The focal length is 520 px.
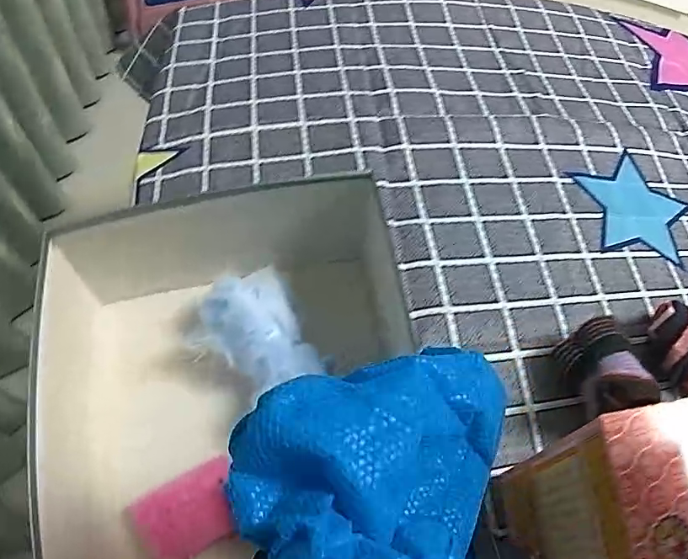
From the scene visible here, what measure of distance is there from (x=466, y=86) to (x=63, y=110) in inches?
40.91

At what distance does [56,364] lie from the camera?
26.3 cm

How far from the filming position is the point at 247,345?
11.94 inches

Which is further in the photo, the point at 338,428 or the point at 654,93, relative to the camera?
the point at 654,93

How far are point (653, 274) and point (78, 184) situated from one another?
1.203 meters

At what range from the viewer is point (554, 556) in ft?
0.699

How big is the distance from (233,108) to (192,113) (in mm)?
39

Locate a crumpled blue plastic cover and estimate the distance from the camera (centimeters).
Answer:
(377, 517), 6.9 centimeters

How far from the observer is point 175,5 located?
1.271 m

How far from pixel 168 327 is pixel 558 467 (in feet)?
0.872

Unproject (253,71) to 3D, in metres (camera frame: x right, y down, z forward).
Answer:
(-0.091, -0.209, 0.484)

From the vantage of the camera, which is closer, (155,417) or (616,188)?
(155,417)

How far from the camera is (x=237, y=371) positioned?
305 mm

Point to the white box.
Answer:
[65, 271]

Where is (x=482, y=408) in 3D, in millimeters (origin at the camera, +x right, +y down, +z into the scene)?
(27, 25, 95)

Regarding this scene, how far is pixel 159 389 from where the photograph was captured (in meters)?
0.325

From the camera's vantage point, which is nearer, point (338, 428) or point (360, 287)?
point (338, 428)

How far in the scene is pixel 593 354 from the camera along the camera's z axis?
0.300 meters

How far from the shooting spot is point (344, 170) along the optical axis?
16.50 inches
